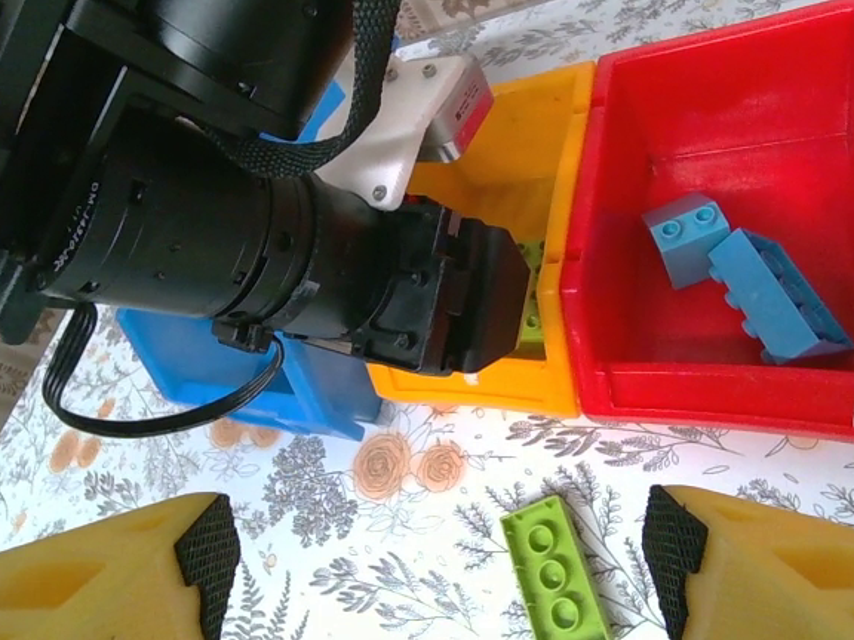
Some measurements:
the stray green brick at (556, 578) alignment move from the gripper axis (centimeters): right 5.5, then down 15.2
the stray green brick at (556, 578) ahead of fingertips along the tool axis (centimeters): 11.0
